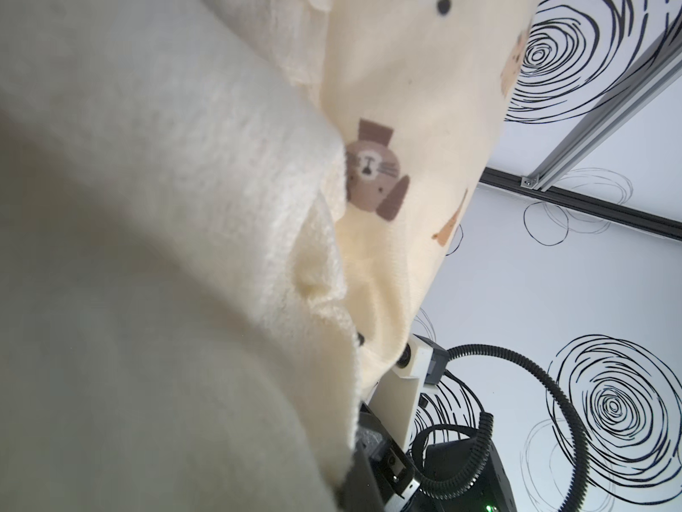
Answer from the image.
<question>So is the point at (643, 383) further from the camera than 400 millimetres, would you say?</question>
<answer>Yes</answer>
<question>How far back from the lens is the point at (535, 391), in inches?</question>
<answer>26.2 inches or so.</answer>
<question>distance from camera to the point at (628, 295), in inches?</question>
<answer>The point at (628, 295) sits about 28.6 inches away.</answer>
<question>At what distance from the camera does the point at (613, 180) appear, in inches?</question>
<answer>About 27.6 inches.</answer>
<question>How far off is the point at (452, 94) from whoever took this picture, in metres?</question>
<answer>Close to 0.111 metres.</answer>
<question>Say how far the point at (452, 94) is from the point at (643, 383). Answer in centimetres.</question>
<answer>~91.3 centimetres</answer>
